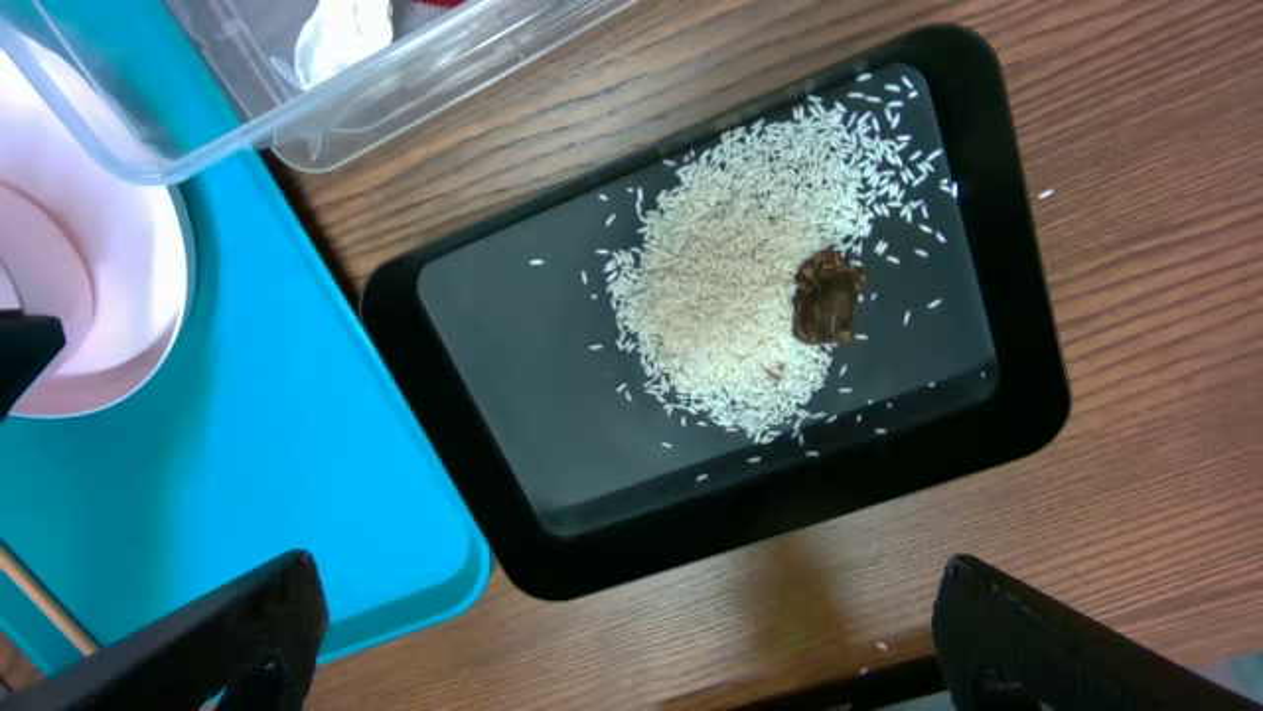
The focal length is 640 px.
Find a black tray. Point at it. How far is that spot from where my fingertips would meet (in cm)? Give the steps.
Where the fingertips would meet: at (624, 588), depth ≈ 9.5 cm
Black tray: at (598, 506), depth ≈ 34.9 cm
Forward = object depth − fingertip depth = 34.9 − 9.5 = 25.4 cm
Right of the fingertips ≈ -1.5 cm
Down from the fingertips ≈ 4.9 cm
Distance = √(forward² + right² + down²) = √(25.4² + (-1.5)² + 4.9²) = 25.9 cm
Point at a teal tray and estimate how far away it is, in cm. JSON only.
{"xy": [261, 457], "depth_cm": 34.7}
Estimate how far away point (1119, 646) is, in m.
0.065
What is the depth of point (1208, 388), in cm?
31.1
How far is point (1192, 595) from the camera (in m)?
0.352
